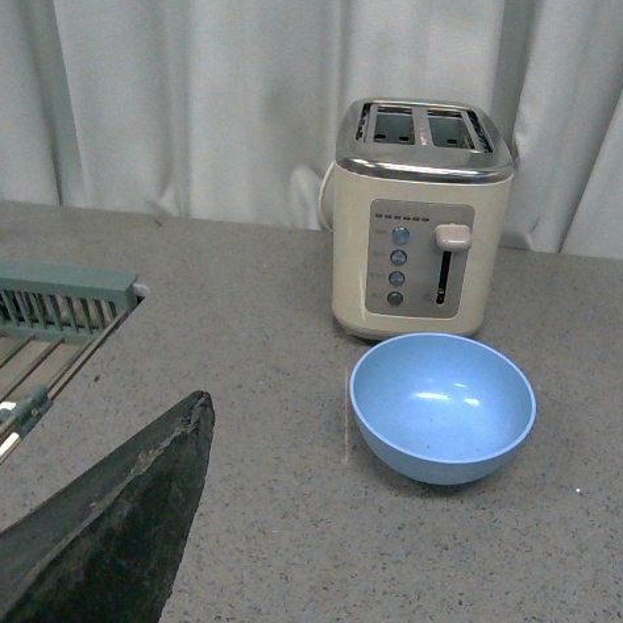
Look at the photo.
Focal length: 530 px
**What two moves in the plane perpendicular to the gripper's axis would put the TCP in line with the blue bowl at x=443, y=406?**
0.045 meters to the right and 0.218 meters down

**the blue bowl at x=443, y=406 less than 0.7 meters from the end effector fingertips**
yes

